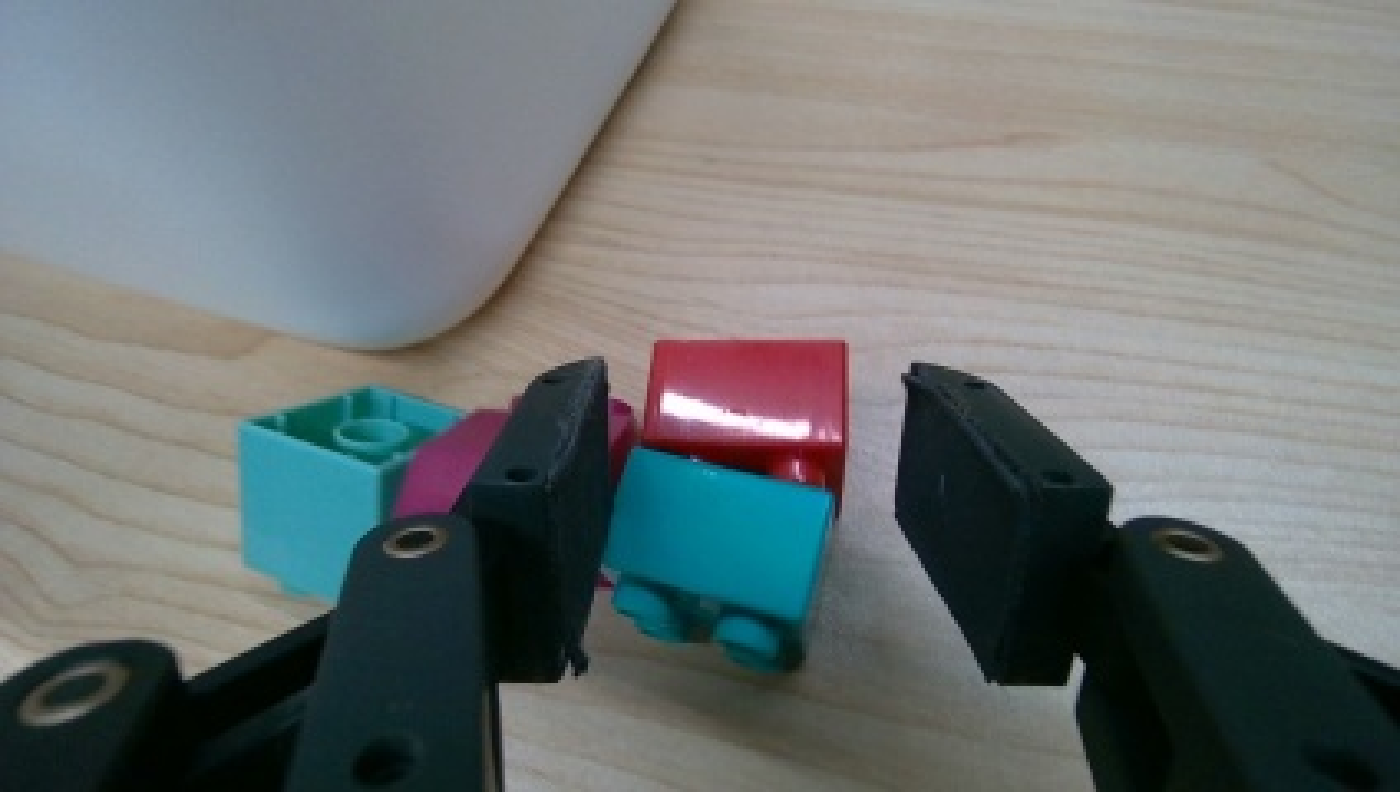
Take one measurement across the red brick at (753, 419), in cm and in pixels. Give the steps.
Actual size: about 2.7 cm
Endpoints: (645, 419), (846, 419)
Size in pixels = 846 - 645 = 201 px
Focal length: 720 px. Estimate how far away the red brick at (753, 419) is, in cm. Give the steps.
Depth = focal length * actual size / size in pixels = 720 * 2.7 / 201 = 9.7 cm
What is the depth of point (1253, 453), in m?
0.128
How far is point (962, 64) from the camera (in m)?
0.184
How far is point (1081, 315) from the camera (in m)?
0.146
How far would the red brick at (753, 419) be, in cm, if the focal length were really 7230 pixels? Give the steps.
Depth = focal length * actual size / size in pixels = 7230 * 2.7 / 201 = 97.1 cm
